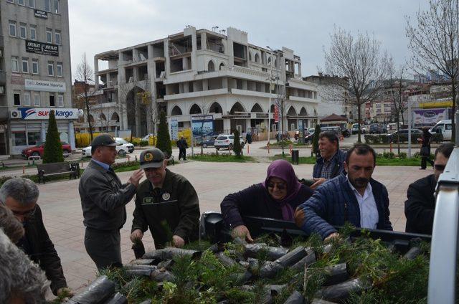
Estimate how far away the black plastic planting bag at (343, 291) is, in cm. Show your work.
Opposite edges: (317, 297), (369, 282)
True size: about 24.1 cm
Apparent size = sqrt((369 - 317)^2 + (297 - 282)^2) = 54 px
Focal length: about 400 px
Depth = focal length * true size / apparent size = 400 * 24.1 / 54 = 178.5 cm
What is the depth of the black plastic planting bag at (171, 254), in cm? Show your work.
Opposite edges: (142, 257), (201, 252)
True size: about 35.3 cm
Apparent size = sqrt((201 - 142)^2 + (257 - 252)^2) = 59 px
Depth = focal length * true size / apparent size = 400 * 35.3 / 59 = 239.3 cm
